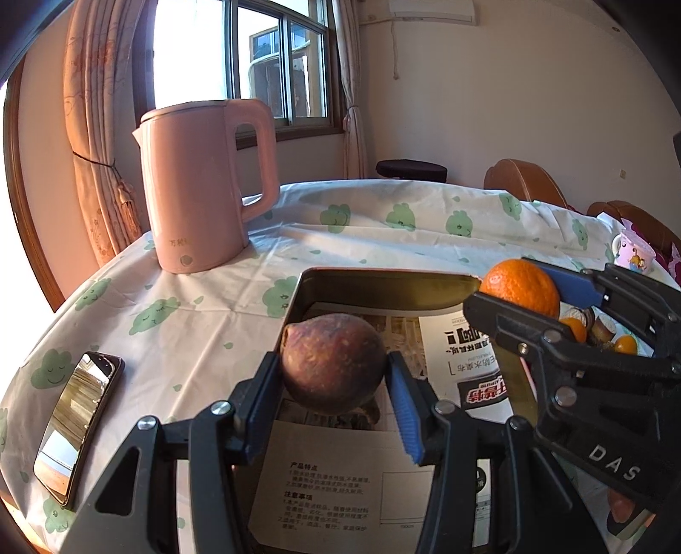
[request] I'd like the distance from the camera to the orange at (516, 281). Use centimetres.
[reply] roughly 9.5 centimetres
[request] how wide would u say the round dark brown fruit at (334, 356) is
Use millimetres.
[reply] roughly 44 millimetres
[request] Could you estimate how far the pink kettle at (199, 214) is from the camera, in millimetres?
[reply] roughly 275 millimetres
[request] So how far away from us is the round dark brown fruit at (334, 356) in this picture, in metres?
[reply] roughly 0.098 metres
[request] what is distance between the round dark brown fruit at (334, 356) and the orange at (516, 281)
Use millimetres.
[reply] roughly 86 millimetres
